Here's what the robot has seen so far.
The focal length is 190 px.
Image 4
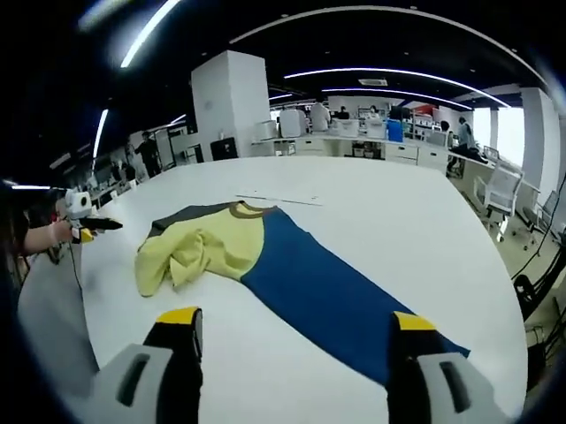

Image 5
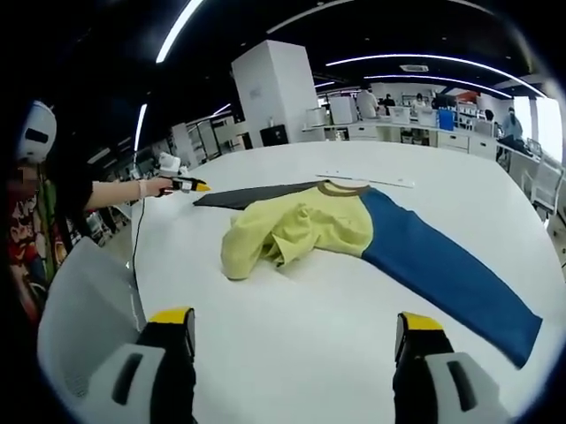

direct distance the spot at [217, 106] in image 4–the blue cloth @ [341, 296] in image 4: 129.2 in
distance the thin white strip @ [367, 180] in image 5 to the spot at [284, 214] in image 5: 11.7 in
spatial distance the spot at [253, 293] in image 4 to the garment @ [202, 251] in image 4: 4.8 in
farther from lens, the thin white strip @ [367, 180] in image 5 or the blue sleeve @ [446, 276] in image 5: The thin white strip
